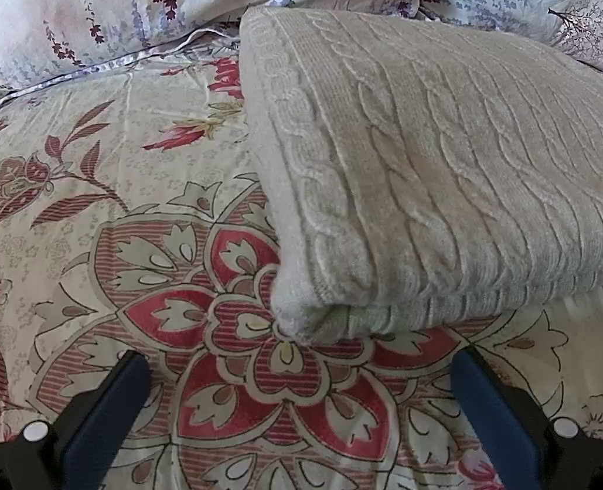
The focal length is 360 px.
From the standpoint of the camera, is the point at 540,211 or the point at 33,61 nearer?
the point at 540,211

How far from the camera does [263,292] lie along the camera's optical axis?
0.414ft

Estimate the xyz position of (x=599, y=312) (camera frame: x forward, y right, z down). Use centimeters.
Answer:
(11.6, 13.1, 2.8)

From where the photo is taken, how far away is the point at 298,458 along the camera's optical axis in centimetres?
9.2

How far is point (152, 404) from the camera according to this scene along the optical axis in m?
0.101

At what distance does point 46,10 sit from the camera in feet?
0.611

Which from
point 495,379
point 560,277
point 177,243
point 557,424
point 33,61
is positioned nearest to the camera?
point 557,424

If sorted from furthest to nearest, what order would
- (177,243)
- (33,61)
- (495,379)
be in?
(33,61)
(177,243)
(495,379)

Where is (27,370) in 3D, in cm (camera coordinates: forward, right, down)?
(10.8, -11.1, 4.9)

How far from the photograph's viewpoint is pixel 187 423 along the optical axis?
0.098 metres

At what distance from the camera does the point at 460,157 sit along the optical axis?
0.385ft

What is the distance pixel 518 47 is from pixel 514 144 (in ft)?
0.423

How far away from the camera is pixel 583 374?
0.332ft

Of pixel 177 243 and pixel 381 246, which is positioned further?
pixel 177 243

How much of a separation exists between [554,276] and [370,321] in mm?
69

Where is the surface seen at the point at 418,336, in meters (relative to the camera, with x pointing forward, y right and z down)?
(0.116, 0.040, 0.031)

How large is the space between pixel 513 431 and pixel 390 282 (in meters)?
0.050

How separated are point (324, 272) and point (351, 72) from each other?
81 mm

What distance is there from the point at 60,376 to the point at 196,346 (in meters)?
0.057

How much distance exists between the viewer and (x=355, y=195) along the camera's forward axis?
99 mm

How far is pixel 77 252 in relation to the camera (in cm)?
14.1

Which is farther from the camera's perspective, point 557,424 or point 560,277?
point 560,277
